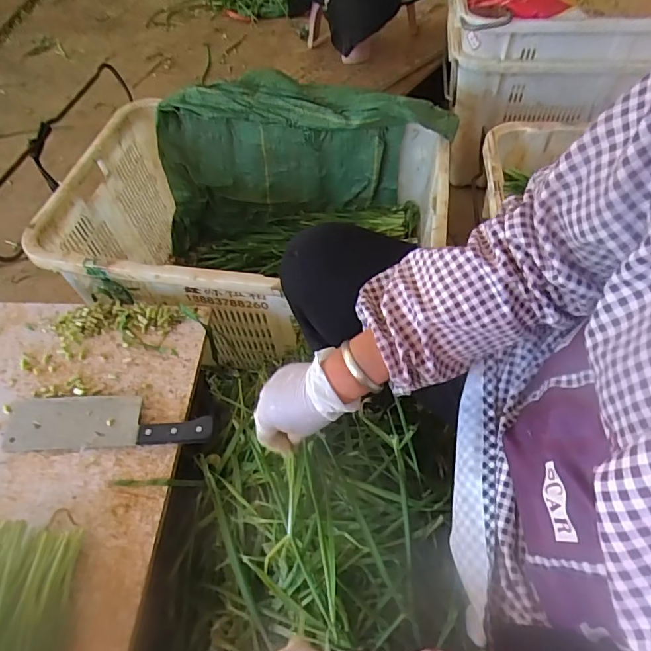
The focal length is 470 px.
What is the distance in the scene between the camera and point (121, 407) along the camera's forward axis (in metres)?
0.60

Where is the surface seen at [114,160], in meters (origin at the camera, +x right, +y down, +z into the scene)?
(-0.401, -0.314, 0.891)

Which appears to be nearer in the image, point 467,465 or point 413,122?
point 467,465

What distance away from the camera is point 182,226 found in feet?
3.71

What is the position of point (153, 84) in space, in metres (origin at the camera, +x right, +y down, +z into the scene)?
(-0.564, -0.792, 1.537)

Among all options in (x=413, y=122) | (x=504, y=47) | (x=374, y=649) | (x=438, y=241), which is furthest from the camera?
(x=504, y=47)

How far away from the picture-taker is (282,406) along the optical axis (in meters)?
0.47

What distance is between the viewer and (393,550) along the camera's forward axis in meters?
0.52

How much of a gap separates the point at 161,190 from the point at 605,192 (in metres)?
0.96

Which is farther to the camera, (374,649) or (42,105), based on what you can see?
(42,105)

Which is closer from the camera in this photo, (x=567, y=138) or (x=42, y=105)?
(x=567, y=138)

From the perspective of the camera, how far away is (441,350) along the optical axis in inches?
17.08

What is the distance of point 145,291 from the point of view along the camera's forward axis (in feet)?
2.46

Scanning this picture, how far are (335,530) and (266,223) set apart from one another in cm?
78.7

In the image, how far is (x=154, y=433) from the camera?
0.58 meters

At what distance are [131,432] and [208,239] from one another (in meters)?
0.69

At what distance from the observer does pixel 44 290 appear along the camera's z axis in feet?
3.86

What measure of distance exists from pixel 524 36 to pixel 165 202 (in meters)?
0.85

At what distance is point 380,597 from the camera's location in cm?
51.4

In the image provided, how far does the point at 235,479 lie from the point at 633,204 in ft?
1.65

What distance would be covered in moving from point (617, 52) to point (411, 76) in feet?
1.61

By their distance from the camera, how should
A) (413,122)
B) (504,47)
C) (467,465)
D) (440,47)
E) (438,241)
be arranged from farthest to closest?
(440,47) → (504,47) → (413,122) → (438,241) → (467,465)

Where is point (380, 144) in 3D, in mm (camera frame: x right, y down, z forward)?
(110, -359, 931)
